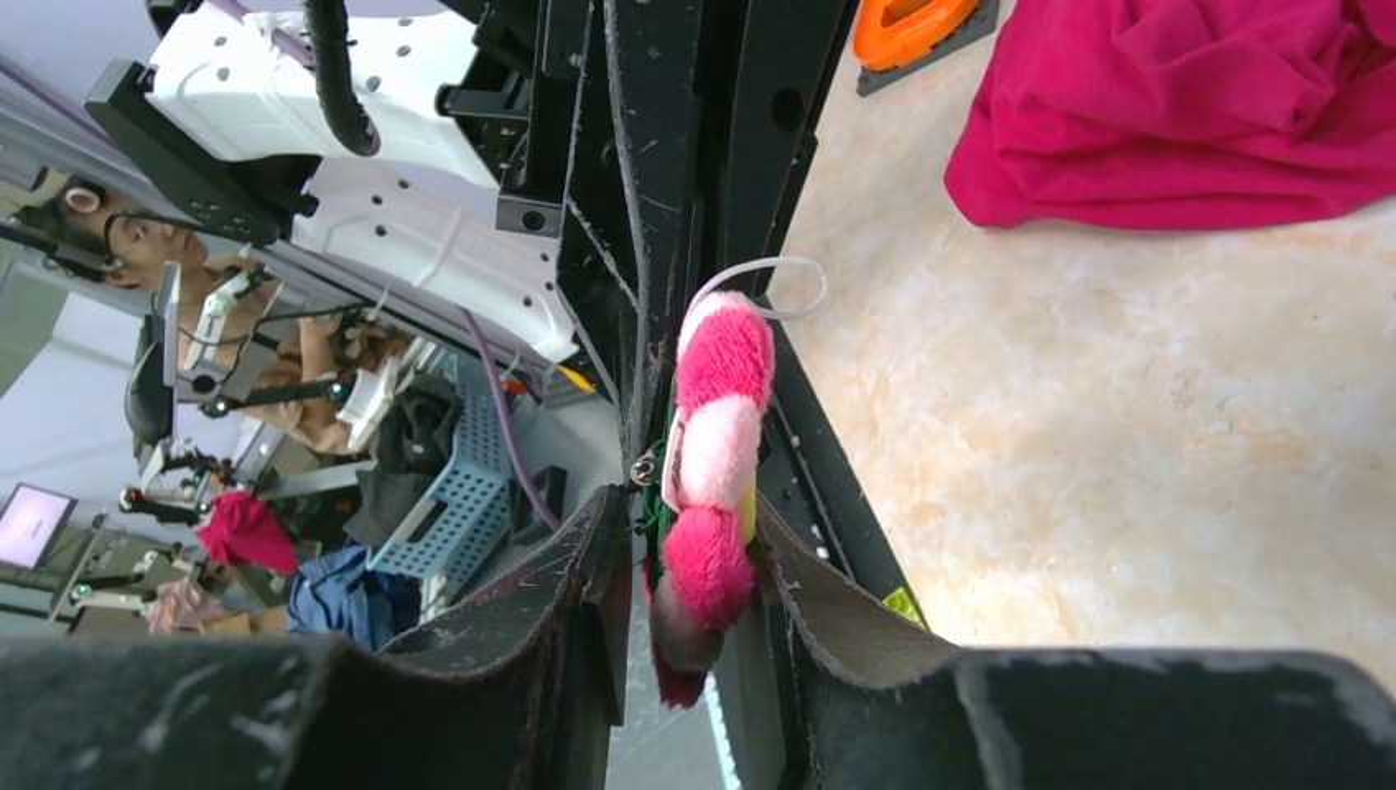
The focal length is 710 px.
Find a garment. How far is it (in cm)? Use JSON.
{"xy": [244, 539], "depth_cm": 251.8}
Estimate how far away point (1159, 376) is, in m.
0.343
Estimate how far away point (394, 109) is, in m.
0.299
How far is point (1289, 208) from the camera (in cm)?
32.1
